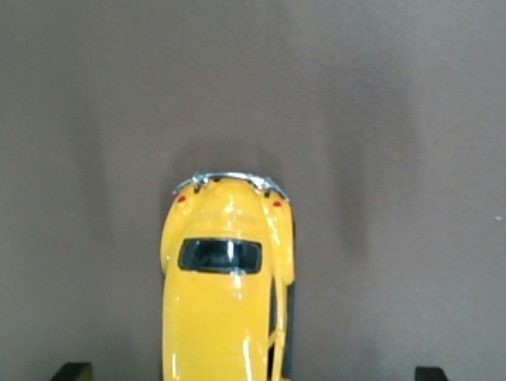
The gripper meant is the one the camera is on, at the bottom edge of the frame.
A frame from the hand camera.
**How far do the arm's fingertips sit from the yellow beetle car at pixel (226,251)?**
3.9 centimeters.

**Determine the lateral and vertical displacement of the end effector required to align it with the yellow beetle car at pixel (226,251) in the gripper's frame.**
1.0 centimeters left and 3.6 centimeters up.

